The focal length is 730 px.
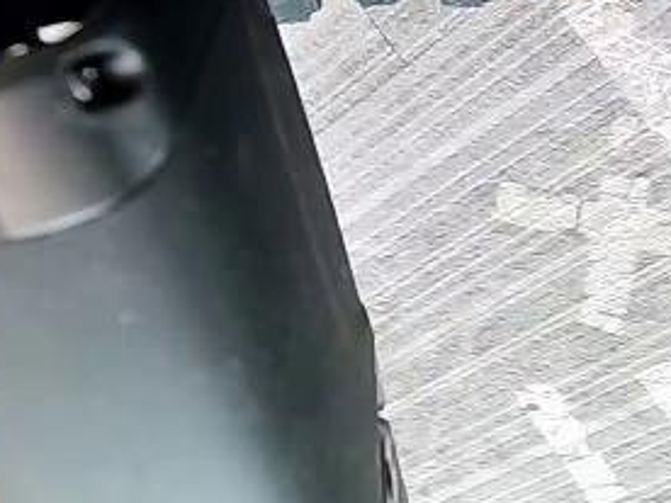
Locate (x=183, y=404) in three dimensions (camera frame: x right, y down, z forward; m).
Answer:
(-0.012, 0.012, 0.062)

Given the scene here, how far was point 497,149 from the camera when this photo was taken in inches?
25.84

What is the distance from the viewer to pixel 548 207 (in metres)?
0.664

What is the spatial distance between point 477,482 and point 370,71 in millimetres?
461

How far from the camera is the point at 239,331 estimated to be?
0.062 meters

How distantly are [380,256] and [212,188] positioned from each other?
2.286ft

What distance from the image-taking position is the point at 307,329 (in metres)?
0.071

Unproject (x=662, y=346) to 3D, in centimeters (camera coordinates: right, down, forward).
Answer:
(30.6, 8.9, 68.3)

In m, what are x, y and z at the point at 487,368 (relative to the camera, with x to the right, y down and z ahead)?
(0.156, 0.118, 0.763)

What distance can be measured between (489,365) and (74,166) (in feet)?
2.437

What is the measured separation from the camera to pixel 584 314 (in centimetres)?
69.8

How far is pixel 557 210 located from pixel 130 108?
0.651 metres

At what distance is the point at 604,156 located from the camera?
0.624 metres

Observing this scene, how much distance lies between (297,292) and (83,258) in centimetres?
2.1

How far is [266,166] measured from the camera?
0.203 feet

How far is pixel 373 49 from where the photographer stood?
2.155 ft

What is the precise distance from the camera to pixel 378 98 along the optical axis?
67.6 centimetres
